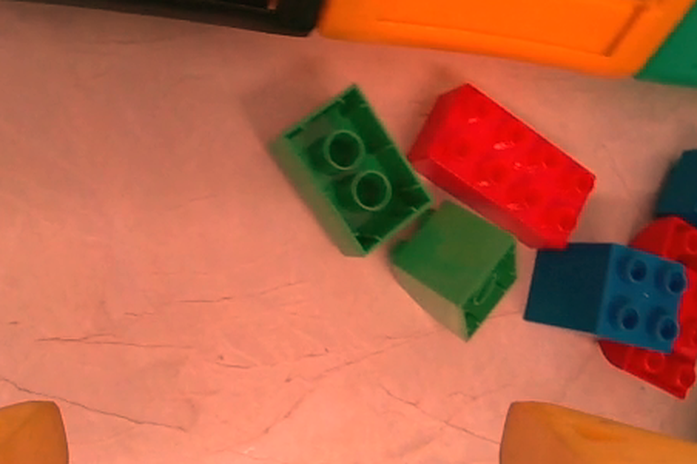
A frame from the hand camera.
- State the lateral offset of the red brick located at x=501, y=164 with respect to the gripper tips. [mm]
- 77 millimetres to the right
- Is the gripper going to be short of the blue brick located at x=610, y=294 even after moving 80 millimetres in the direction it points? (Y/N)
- Y
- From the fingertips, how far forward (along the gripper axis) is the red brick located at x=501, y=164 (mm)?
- approx. 128 millimetres
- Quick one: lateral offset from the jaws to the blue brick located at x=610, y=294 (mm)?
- 109 millimetres to the right
